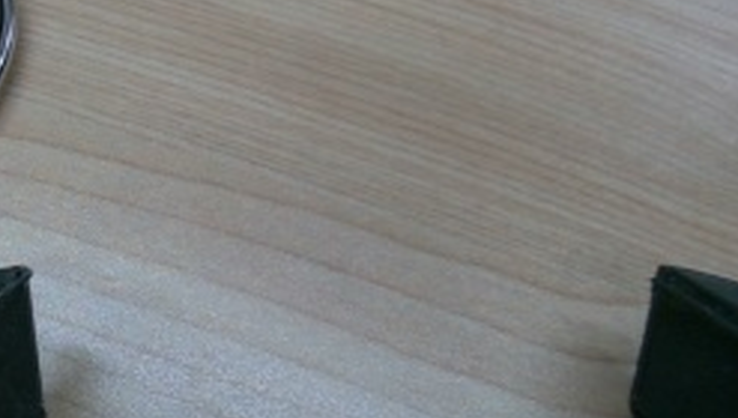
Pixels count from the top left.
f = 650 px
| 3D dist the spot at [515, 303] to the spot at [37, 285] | 3.1 in |
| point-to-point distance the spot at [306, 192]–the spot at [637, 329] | 2.3 in |
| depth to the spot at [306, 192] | 4.6 in |
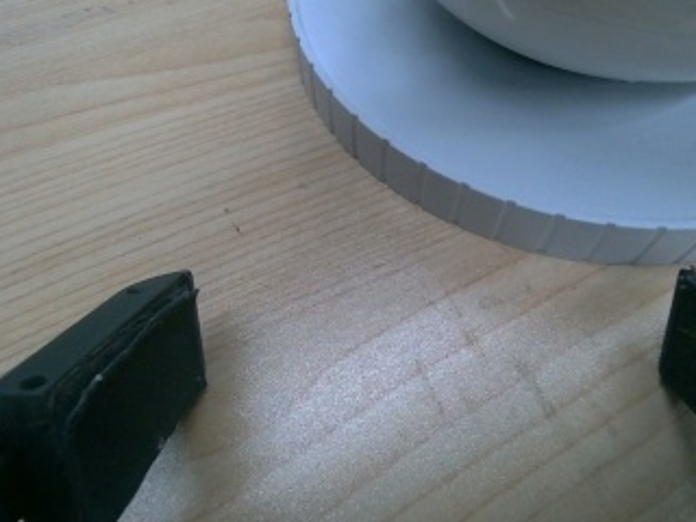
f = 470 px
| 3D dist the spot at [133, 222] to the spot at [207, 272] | 1.1 in |
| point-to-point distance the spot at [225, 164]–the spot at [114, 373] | 3.5 in |
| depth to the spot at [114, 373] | 2.6 in |
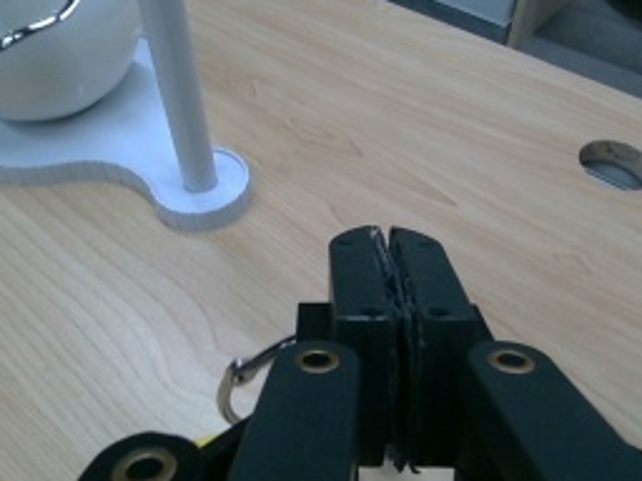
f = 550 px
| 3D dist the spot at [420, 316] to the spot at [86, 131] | 13.1 in |
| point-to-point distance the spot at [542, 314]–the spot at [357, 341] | 8.9 in |
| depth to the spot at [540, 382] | 2.6 in |
